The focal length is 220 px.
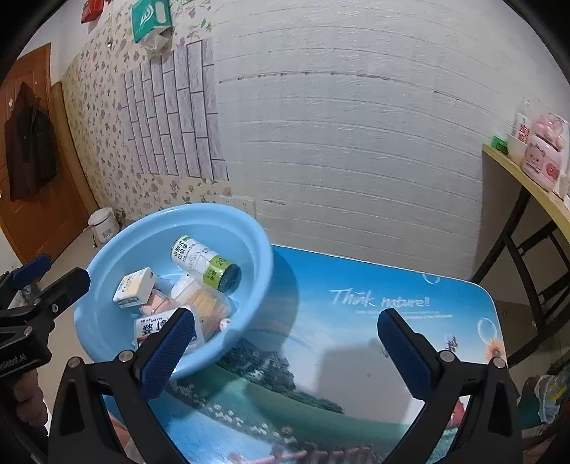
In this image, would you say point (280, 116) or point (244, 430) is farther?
point (280, 116)

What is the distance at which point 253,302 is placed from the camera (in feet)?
0.564

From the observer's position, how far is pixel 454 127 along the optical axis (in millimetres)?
426

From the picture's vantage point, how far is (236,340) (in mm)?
151

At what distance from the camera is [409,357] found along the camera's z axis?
7.0 cm

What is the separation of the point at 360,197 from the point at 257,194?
396mm

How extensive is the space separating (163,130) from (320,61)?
72.0cm

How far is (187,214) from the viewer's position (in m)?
0.305

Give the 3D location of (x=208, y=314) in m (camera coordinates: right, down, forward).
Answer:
(-0.097, 0.087, 0.253)

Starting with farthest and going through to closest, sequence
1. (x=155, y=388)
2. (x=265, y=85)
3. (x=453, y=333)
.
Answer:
(x=265, y=85)
(x=453, y=333)
(x=155, y=388)

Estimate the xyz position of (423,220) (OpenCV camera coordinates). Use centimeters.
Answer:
(49.1, -8.7, 66.3)

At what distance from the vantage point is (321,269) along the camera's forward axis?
1.082 feet

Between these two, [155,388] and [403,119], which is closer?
[155,388]

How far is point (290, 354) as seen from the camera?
0.748 feet

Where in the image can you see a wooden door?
(64, 205)

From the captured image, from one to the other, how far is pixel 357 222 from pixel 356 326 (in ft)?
1.898

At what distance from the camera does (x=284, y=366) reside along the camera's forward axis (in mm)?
217

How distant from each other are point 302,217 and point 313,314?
609 millimetres
